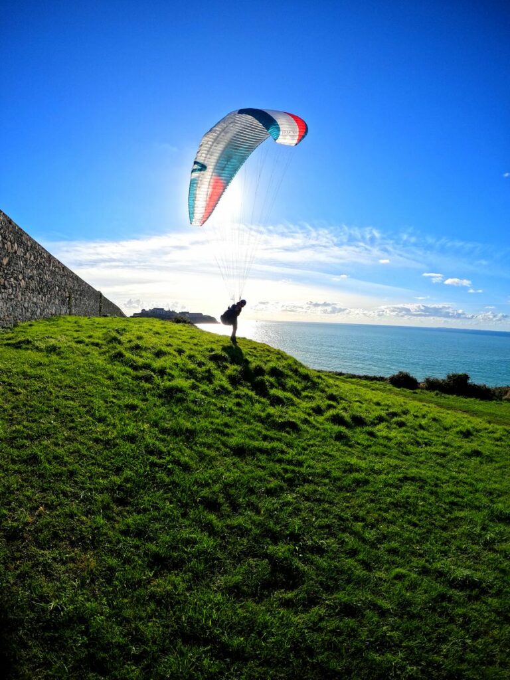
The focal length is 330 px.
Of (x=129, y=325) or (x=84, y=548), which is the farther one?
(x=129, y=325)

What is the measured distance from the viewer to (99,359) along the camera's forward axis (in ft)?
34.9

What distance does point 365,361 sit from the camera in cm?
7375

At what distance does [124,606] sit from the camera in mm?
4078

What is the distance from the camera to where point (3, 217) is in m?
12.8

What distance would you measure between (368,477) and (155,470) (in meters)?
4.83

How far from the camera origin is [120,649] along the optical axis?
3.72 m

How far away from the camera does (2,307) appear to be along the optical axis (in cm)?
1324

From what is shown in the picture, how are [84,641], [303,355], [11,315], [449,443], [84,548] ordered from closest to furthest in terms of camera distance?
[84,641], [84,548], [449,443], [11,315], [303,355]

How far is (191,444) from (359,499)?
379cm

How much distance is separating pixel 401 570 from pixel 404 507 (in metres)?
1.94

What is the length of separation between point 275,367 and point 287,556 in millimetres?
8769

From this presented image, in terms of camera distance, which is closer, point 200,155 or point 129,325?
point 200,155

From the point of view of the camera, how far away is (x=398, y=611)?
458cm

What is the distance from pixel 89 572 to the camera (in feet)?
14.4

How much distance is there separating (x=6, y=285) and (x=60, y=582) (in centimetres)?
1317

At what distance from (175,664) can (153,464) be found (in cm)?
341

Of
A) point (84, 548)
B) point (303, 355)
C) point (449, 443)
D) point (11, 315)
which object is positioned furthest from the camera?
point (303, 355)

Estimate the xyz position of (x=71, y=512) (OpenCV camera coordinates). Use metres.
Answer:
(-2.86, 2.68, 5.20)

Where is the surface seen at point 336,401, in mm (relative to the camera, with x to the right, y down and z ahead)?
(3103, 2343, 12719)

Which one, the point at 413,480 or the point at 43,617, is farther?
the point at 413,480

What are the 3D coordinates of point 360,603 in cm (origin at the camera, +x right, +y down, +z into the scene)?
(145, 363, 458)

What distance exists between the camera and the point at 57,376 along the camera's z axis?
8953mm
